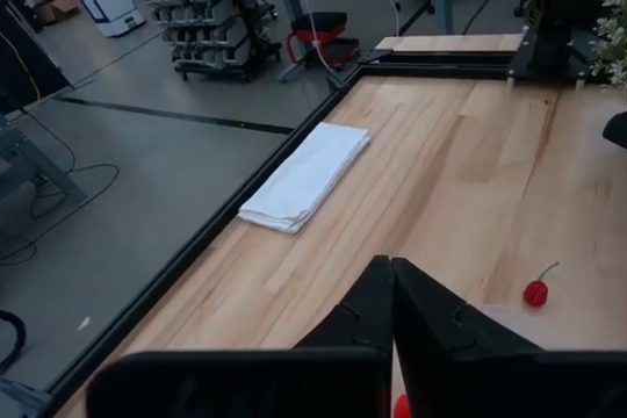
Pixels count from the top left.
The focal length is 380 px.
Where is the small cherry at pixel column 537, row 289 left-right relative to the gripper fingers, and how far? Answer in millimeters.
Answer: 169 millimeters right
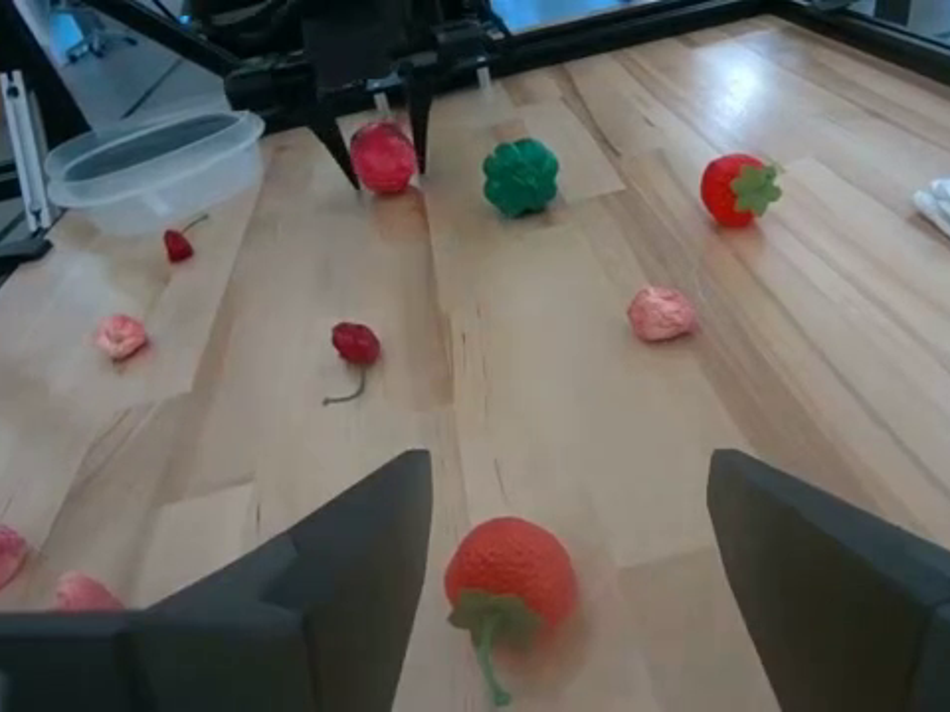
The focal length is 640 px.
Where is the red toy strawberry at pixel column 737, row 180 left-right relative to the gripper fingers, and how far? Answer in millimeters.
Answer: 107 millimeters right
